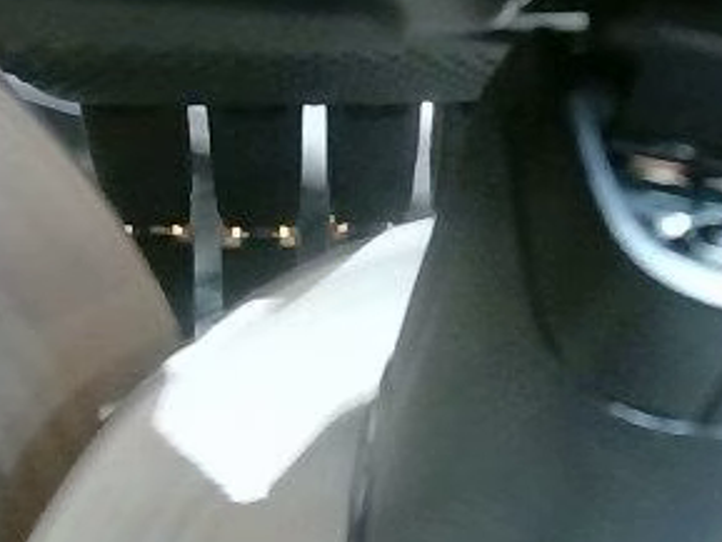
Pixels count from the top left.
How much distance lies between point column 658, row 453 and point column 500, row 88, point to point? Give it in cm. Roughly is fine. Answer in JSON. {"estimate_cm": 3}
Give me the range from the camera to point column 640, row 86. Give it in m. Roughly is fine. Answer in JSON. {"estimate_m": 0.06}
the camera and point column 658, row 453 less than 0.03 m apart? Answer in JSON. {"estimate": false}
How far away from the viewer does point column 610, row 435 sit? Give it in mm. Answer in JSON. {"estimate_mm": 59}
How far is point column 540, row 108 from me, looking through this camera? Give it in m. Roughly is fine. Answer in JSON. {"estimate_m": 0.06}
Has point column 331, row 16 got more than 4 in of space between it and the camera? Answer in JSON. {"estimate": false}
